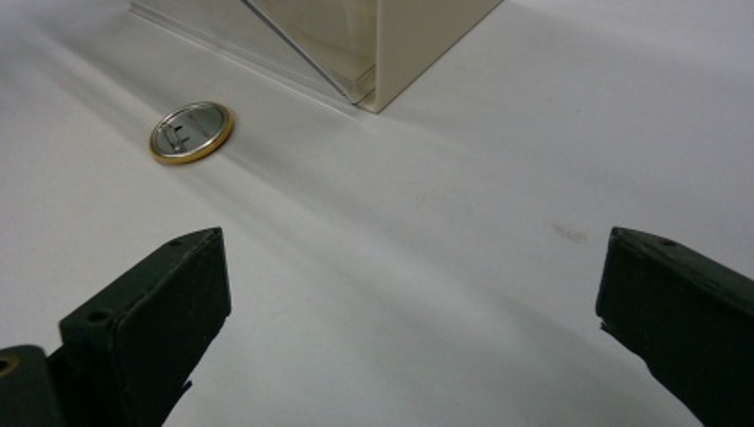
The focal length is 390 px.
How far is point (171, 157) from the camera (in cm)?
18.6
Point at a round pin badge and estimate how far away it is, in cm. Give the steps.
Location: (192, 132)
Opposite edges: (153, 155), (228, 111)
Apparent size = sqrt((228 - 153)^2 + (155 - 111)^2) = 87 px
True size ≈ 4.2 cm
Distance from the camera = focal length * true size / apparent size = 390 * 4.2 / 87 = 18.8 cm
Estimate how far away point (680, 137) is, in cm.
15.5
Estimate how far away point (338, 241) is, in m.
0.148
